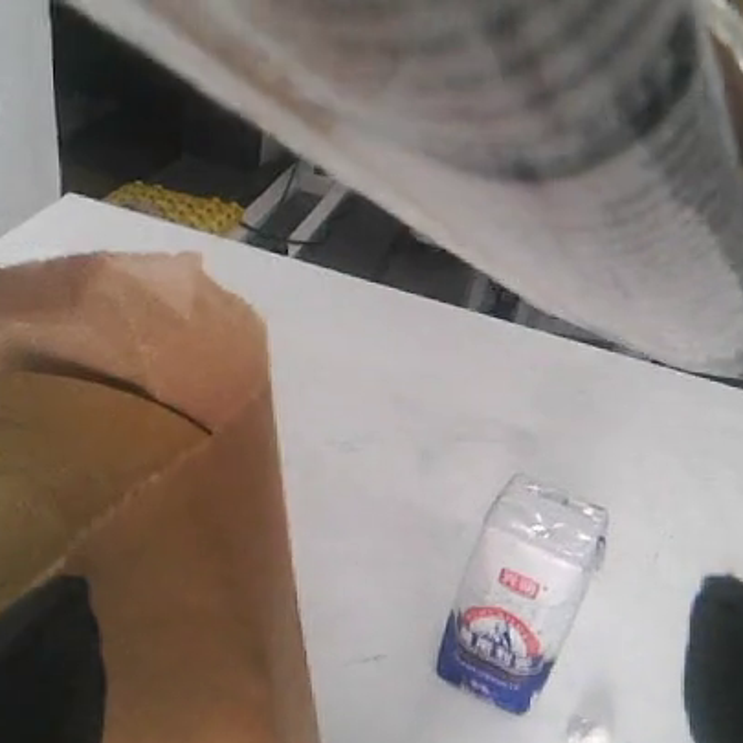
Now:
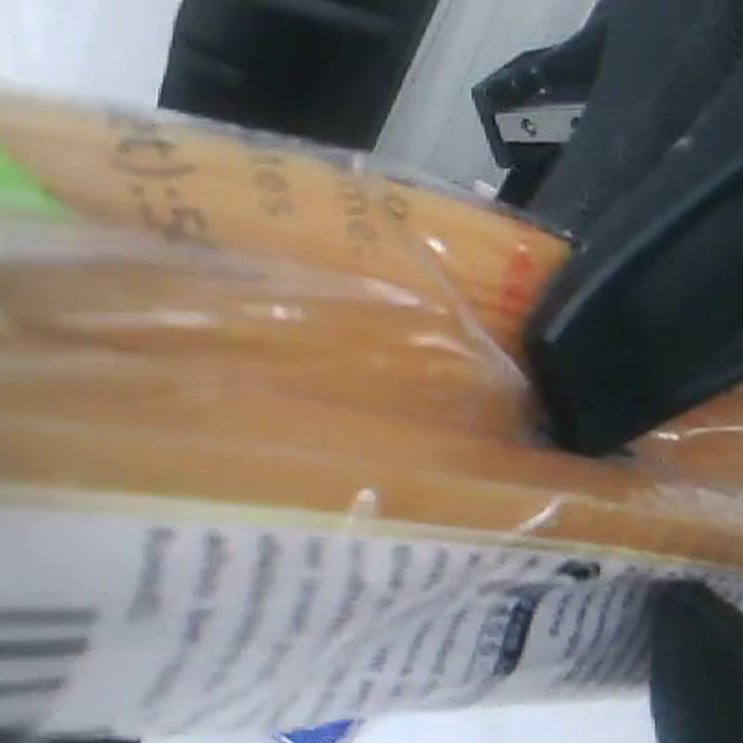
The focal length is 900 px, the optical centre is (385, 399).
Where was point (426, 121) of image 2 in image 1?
out of view
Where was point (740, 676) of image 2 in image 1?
on the gripper
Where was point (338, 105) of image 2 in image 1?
out of view
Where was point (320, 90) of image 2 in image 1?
out of view
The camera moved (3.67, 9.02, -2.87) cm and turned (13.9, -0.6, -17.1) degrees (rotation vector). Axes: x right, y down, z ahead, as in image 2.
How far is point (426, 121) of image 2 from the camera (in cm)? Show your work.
Match in image 1: out of view, so can't triangulate
Depth by eye ~ 238.9 cm
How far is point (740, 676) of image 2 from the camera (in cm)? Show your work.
Match in image 1: it moves with the camera, so can't triangulate
Depth by eye ~ 9.3 cm
